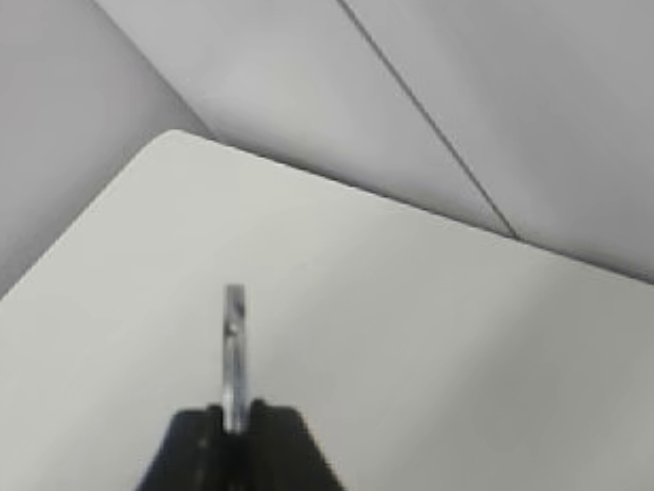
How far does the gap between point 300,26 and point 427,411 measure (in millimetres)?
166

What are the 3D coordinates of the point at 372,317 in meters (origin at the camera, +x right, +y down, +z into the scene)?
(0.020, 0.031, 0.454)

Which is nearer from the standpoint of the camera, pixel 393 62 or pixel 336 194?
pixel 393 62

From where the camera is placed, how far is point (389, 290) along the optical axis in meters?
0.460

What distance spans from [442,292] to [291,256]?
0.119 metres

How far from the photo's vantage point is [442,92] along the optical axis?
37.8 cm

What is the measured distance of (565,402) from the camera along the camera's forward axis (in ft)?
1.161

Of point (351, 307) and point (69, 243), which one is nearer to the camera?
point (351, 307)

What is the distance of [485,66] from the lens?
1.104ft

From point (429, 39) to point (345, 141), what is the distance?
0.171 metres

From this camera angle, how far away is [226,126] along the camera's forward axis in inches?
28.96

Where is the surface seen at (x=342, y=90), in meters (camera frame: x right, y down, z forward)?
(0.007, -0.068, 0.458)

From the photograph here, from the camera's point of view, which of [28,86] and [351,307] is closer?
[351,307]

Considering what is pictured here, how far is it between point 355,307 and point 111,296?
0.232m

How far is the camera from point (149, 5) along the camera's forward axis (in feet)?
2.035

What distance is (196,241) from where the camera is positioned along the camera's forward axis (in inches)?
24.43

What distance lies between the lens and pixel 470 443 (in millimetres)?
368
